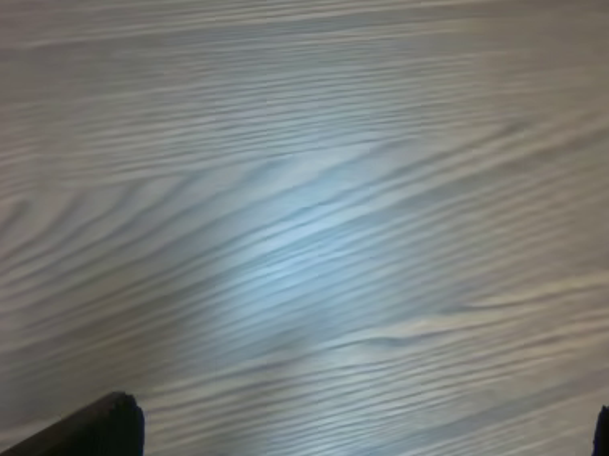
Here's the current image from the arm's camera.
### What is the depth value of the table at [336, 190], in mm?
Somewhere near 343 millimetres.

### what's the real distance the surface at [283, 23] to the table at [336, 190]
(Unit: mm)
They're about 116 millimetres apart.

### Where along the depth axis is the surface at [126, 122], counting from the camera, in mm?
I'd estimate 329 millimetres.

### Estimate the distance from the camera to the surface at [302, 8]. (Unit: mm)
355 millimetres or so.

### Tell me if the surface at [283, 23] is beyond 220 millimetres from the camera. Reply YES or NO.
YES

### Tell me the distance from the viewpoint to the surface at [425, 329]. (Unit: mm)
It's roughly 339 millimetres from the lens.

### What's the distance to the surface at [437, 256] from the camera position, in mm?
Looks like 347 millimetres.

